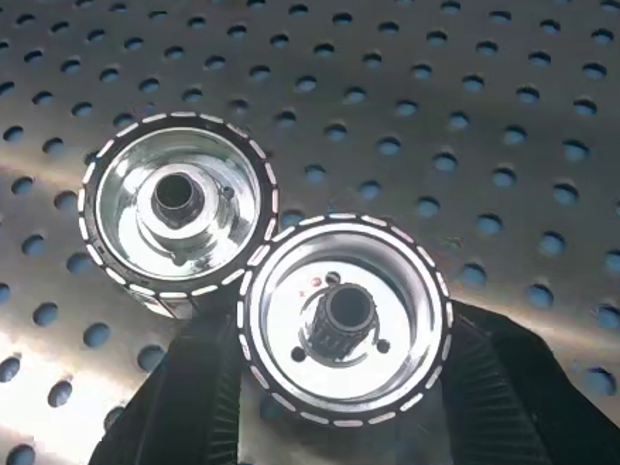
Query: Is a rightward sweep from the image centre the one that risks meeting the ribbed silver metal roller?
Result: No
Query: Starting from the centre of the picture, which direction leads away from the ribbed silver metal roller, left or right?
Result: Right
